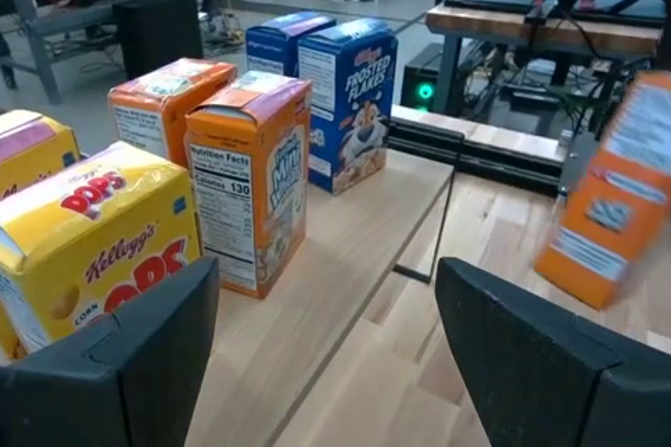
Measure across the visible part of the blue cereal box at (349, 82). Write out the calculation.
Actual size ≈ 12.7 cm
Endpoints: (346, 23), (355, 183)
Apparent size = √((355 − 346)² + (183 − 23)²) = 160 px
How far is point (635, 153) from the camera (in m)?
0.22
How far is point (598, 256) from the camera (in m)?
0.24
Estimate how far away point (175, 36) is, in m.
3.41
